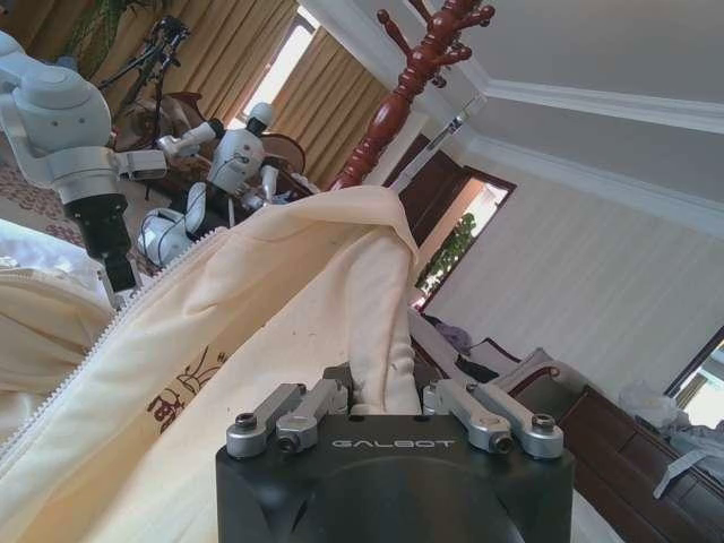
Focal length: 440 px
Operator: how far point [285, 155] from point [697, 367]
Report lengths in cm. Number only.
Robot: 411.9
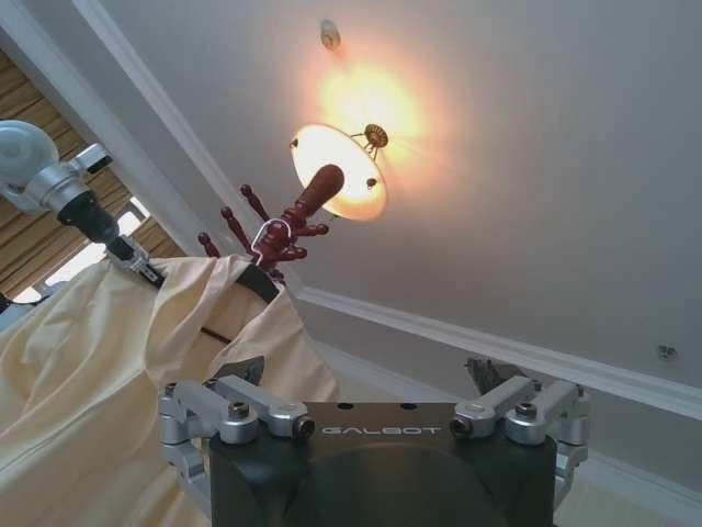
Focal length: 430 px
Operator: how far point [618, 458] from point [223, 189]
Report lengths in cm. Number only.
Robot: 371.7
